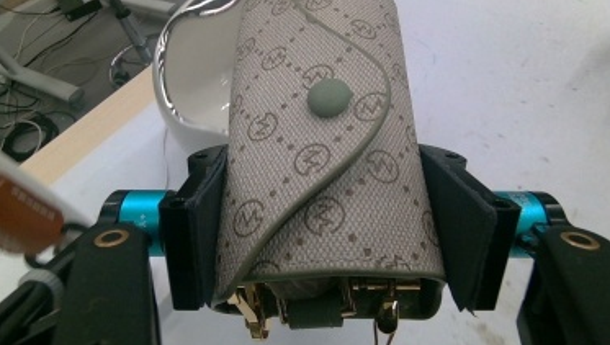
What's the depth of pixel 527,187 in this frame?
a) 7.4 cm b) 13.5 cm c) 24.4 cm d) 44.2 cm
c)

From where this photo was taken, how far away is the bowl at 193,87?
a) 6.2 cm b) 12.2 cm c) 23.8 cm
c)

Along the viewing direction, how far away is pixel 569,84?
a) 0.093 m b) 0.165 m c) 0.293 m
c)

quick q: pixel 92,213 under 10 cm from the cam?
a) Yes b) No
b)

